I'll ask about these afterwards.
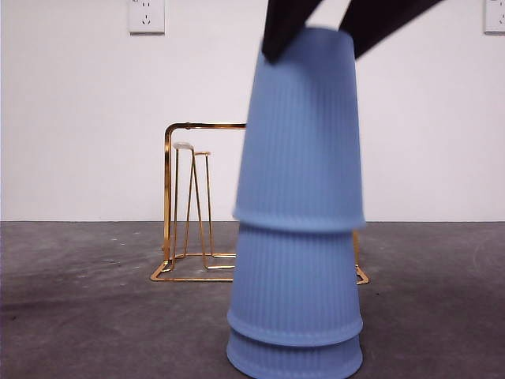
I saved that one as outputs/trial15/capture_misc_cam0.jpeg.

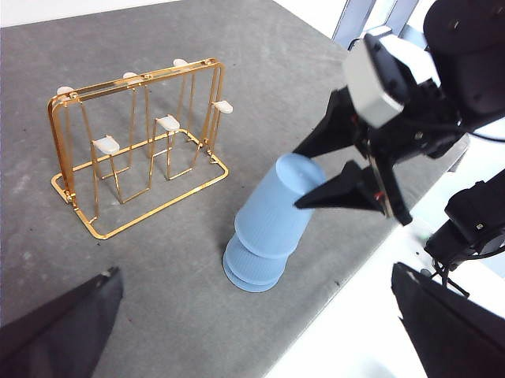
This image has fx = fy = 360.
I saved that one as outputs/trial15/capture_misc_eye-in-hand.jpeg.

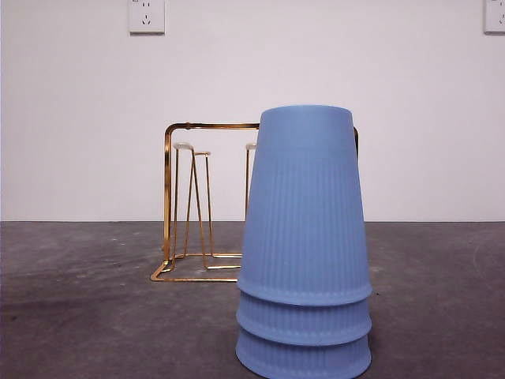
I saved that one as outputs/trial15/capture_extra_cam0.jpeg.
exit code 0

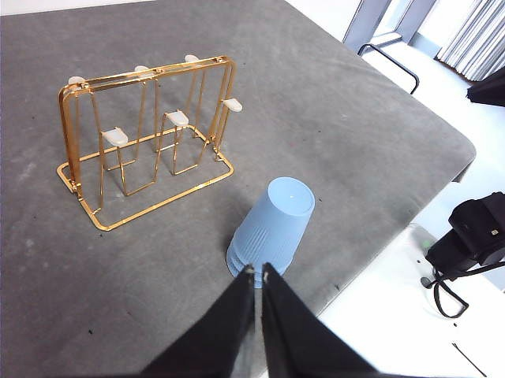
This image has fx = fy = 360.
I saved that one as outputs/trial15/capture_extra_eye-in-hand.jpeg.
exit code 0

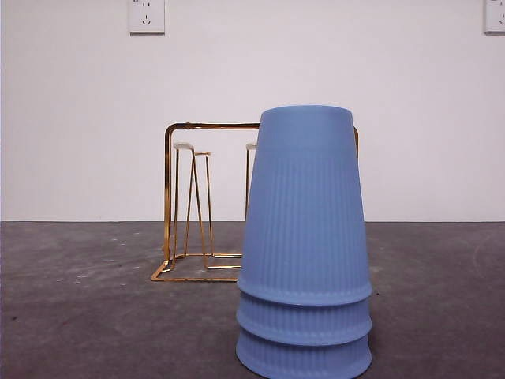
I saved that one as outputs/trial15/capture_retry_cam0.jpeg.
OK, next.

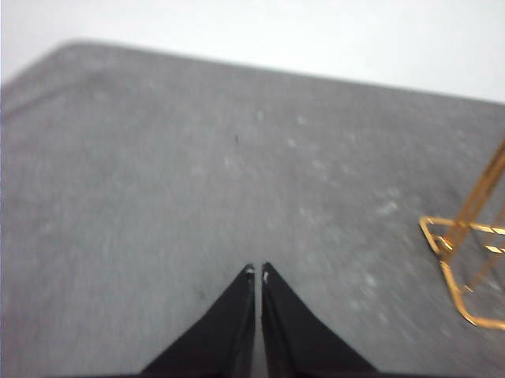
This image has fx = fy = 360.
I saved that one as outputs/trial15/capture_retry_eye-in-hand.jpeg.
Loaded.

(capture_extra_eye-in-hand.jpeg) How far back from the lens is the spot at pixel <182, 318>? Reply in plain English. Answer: The estimated depth of the spot at pixel <182, 318> from the camera is 427 millimetres.
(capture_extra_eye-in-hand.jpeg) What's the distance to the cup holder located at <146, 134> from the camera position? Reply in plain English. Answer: The camera sees the cup holder located at <146, 134> at a depth of 606 millimetres.
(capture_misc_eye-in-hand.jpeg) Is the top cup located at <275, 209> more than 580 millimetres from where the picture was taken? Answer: Nope
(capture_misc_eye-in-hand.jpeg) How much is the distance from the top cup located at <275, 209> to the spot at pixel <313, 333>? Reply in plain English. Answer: The direct distance between the top cup located at <275, 209> and the spot at pixel <313, 333> works out to 201 millimetres.
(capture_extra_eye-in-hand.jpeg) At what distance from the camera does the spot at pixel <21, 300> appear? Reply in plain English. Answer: The image puts the spot at pixel <21, 300> at a depth of 391 millimetres.
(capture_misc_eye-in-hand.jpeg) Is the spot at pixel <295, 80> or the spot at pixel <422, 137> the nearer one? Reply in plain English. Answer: In the depth comparison of the spot at pixel <295, 80> and the spot at pixel <422, 137>, the closer one is the spot at pixel <422, 137>.
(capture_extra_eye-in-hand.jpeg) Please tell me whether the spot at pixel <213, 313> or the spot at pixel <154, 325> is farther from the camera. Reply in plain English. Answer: Of the two, the spot at pixel <213, 313> and the spot at pixel <154, 325>, the farther is the spot at pixel <154, 325>.
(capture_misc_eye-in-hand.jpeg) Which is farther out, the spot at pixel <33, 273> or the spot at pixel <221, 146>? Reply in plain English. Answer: Of the spot at pixel <33, 273> and the spot at pixel <221, 146>, the camera is farther from the spot at pixel <221, 146>.
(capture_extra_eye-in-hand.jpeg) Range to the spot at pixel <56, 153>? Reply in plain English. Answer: The range from the camera to the spot at pixel <56, 153> is 529 millimetres.
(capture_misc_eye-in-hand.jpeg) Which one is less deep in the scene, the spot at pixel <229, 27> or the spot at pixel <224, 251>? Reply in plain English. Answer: Looking at the spot at pixel <229, 27> and the spot at pixel <224, 251>, the camera sits closer to the spot at pixel <224, 251>.
